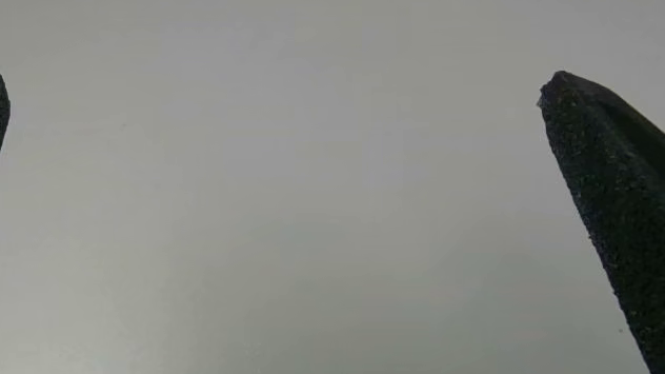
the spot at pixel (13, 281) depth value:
25cm
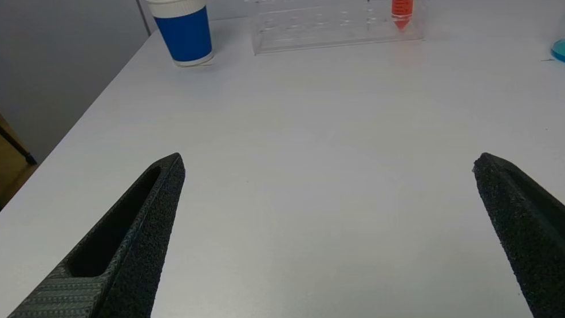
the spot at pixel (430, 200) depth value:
28cm
